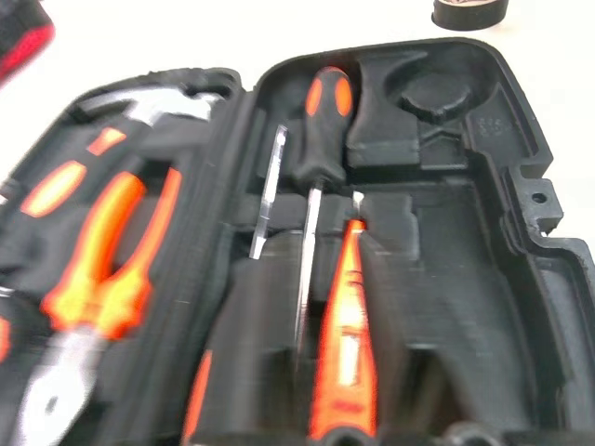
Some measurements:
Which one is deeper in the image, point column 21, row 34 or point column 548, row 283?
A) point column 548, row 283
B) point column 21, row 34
B
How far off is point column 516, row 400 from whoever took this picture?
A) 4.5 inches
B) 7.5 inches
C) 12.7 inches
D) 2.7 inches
A
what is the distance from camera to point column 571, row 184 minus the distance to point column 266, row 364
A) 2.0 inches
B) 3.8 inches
B
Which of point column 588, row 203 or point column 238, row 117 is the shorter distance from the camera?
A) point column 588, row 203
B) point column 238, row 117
A
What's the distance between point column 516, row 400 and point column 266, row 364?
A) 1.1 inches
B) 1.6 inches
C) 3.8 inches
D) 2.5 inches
C
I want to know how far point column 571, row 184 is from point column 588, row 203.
0.4 inches
